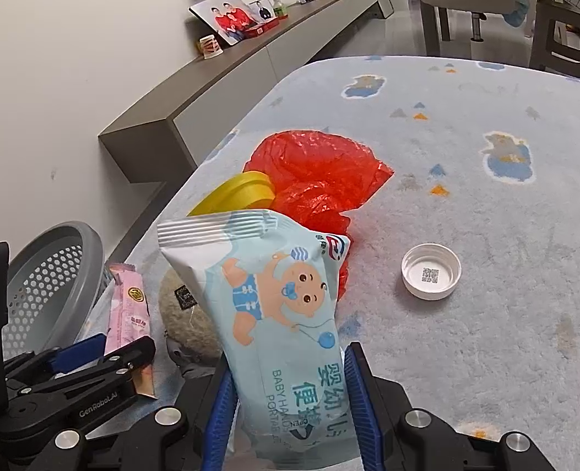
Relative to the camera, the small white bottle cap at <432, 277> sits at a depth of 8.4 inches.
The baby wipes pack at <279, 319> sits 4.0 inches from the camera.
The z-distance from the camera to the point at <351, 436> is 3.9 inches.
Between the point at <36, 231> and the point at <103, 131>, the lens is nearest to the point at <36, 231>.
